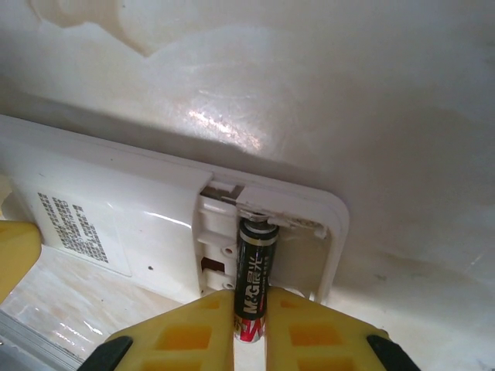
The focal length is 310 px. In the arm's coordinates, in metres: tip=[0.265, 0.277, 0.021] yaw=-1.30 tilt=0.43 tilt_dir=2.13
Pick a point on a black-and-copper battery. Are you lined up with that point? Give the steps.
Black-and-copper battery: pixel (257, 243)
Where the gripper would land: (249, 303)
Error right in the picture ~ 0.004 m
Error up in the picture ~ 0.029 m
Picture right, in the arm's axes = (cos(yaw), sin(yaw)) = (cos(-1.30), sin(-1.30)) = (0.267, -0.964)
Picture up, in the arm's axes = (-sin(yaw), cos(yaw)) = (0.964, 0.267)
Move = error right * picture right + error up * picture up = 0.004 * (0.267, -0.964) + 0.029 * (0.964, 0.267) = (0.029, 0.004) m
Goal = tip + move = (0.265, 0.277) + (0.029, 0.004) = (0.294, 0.281) m
Distance to move = sqrt(0.029**2 + 0.004**2) = 0.029 m
Lined up (within 0.02 m)? 0.029 >= 0.02, so no
